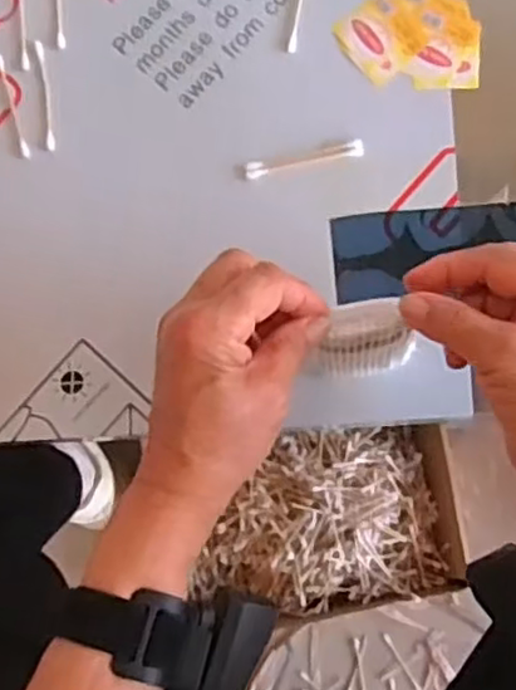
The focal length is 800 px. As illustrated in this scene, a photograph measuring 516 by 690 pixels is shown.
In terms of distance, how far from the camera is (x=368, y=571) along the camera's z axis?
2.667 feet

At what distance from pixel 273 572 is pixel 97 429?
0.428 meters

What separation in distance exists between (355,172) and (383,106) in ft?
0.147

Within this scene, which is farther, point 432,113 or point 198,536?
point 432,113

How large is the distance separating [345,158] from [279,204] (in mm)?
48

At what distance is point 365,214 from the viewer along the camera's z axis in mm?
478

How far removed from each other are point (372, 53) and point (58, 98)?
0.646 feet

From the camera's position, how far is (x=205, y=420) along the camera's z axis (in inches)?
13.52

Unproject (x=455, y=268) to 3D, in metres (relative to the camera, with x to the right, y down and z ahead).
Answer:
(0.092, -0.035, 0.368)

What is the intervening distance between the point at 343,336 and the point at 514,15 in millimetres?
240

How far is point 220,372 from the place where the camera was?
345mm

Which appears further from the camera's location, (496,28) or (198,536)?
(496,28)

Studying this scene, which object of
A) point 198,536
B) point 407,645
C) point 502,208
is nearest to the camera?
point 198,536

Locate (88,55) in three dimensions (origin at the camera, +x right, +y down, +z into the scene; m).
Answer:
(-0.105, -0.181, 0.518)

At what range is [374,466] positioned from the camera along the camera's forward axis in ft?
2.726

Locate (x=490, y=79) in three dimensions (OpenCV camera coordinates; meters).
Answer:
(0.140, -0.159, 0.479)

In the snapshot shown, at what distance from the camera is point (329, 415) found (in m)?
0.463

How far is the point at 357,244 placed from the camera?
1.566 feet

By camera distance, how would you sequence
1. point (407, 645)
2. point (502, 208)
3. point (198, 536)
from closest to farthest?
point (198, 536) < point (502, 208) < point (407, 645)

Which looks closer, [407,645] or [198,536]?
[198,536]

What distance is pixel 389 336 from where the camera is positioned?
0.403 m

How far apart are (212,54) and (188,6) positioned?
0.035m

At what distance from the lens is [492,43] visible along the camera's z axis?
0.482 meters
